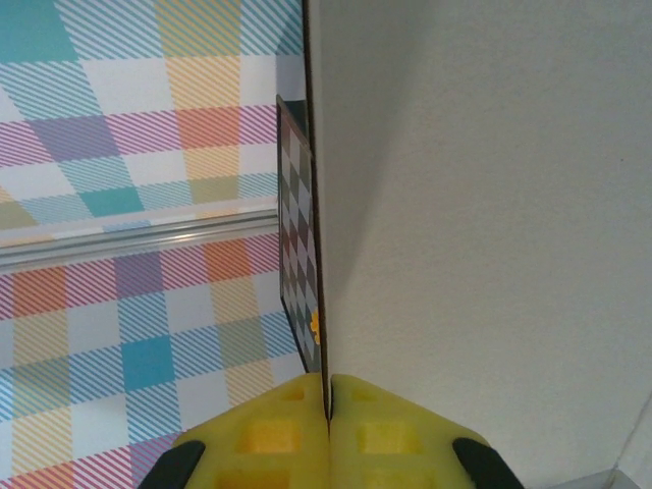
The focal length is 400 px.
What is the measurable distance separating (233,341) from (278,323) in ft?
0.311

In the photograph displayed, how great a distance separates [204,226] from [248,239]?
0.314ft

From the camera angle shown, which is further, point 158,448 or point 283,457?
point 158,448

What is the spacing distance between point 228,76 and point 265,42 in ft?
0.221

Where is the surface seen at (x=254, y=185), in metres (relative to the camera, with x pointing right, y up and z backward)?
(-0.128, 0.114, -0.763)

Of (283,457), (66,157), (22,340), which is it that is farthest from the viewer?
(22,340)

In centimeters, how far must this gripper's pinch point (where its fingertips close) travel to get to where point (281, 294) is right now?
60.6

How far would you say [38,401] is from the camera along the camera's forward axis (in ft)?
2.235

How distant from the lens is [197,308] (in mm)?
793

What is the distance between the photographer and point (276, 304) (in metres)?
0.826

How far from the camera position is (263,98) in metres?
0.554

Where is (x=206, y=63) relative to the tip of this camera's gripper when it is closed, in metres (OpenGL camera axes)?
(-0.140, 0.254, -0.386)

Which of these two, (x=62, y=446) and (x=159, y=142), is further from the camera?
(x=62, y=446)

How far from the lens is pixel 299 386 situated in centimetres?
8.2

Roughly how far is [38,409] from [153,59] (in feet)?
2.013

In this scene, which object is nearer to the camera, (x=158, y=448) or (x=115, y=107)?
(x=115, y=107)

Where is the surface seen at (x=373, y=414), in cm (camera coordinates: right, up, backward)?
(0.9, -3.0, -7.2)

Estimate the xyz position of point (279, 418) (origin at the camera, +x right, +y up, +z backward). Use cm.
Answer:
(-0.7, -3.1, -7.1)

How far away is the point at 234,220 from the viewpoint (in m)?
0.854

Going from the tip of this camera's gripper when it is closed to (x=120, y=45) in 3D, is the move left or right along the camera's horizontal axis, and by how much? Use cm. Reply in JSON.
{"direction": "left", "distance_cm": 21.8}

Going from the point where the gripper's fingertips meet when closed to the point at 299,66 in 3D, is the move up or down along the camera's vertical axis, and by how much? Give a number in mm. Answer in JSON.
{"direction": "up", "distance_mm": 266}

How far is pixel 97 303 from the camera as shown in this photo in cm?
76.0

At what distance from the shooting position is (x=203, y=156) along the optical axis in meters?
0.643

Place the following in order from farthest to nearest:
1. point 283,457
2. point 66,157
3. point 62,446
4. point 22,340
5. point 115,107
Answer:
point 22,340, point 62,446, point 66,157, point 115,107, point 283,457

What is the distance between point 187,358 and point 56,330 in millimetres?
243

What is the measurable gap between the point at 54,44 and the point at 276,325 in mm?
575

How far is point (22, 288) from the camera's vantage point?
74.4 cm
